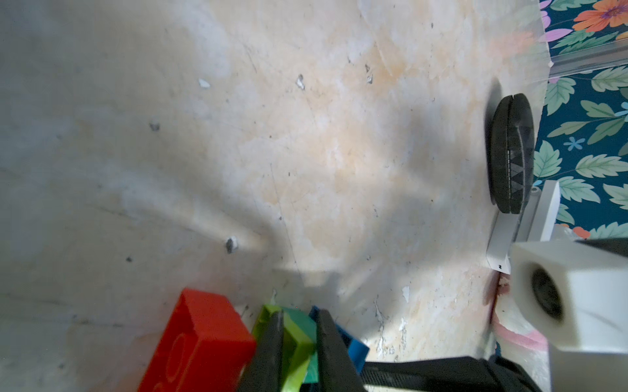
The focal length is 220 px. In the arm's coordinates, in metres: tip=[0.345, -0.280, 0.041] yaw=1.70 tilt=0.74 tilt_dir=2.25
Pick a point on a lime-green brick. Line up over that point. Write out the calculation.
Lime-green brick: at (295, 352)
Spot straight below the gripper: (275, 295)
Error right in the image ≈ -0.017 m, after correcting for the viewing angle (in raw pixels, the point is right of the landing spot)
Error up in the image ≈ 0.007 m, after correcting for the viewing angle (in raw pixels, the point is below the landing spot)
Image right, in the arm's axes = (cos(yaw), sin(yaw)) = (cos(1.70), sin(1.70)) = (-0.129, 0.992)
Image up, in the arm's axes = (-sin(yaw), cos(yaw)) = (-0.992, -0.129)
Move = error right * image right + error up * image up = -0.017 * (-0.129, 0.992) + 0.007 * (-0.992, -0.129) = (-0.005, -0.018) m
Goal = tip + move = (0.345, -0.280) + (-0.005, -0.018) = (0.340, -0.298) m
Distance to move = sqrt((-0.005)^2 + (-0.018)^2) = 0.019 m
Lined up before the move (within 0.02 m)? 0.019 < 0.02, so yes
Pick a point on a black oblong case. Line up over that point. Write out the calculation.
Black oblong case: at (510, 156)
Spot straight below the gripper: (275, 295)
Error right in the image ≈ 0.309 m
Error up in the image ≈ 0.076 m
Image right, in the arm's axes = (cos(yaw), sin(yaw)) = (cos(1.70), sin(1.70)) = (-0.129, 0.992)
Image up, in the arm's axes = (-sin(yaw), cos(yaw)) = (-0.992, -0.129)
Move = error right * image right + error up * image up = 0.309 * (-0.129, 0.992) + 0.076 * (-0.992, -0.129) = (-0.115, 0.297) m
Goal = tip + move = (0.345, -0.280) + (-0.115, 0.297) = (0.230, 0.017) m
Distance to move = sqrt((-0.115)^2 + 0.297^2) = 0.318 m
Lined up before the move (within 0.02 m)? 0.318 >= 0.02, so no
